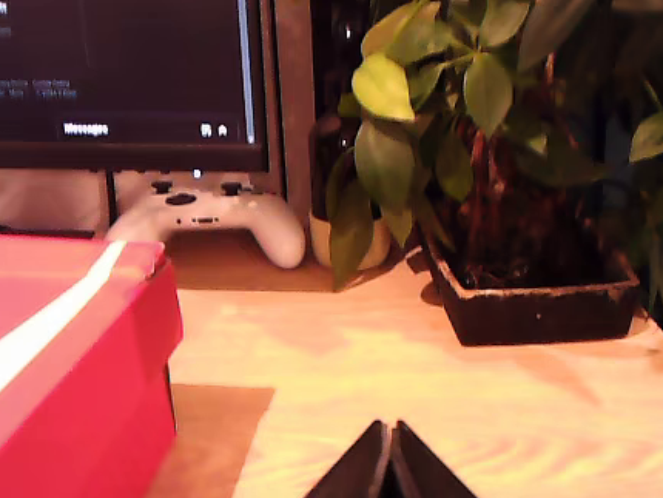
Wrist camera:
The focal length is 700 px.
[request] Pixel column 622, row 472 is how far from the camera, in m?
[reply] 0.349 meters
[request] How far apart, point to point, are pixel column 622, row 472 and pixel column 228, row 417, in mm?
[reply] 217 millimeters
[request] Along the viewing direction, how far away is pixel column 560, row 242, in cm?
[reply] 51.9 centimeters
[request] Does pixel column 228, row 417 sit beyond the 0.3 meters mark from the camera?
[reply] Yes
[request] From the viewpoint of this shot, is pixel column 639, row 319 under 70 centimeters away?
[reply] Yes
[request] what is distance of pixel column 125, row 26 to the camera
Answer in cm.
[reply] 43.7 centimeters
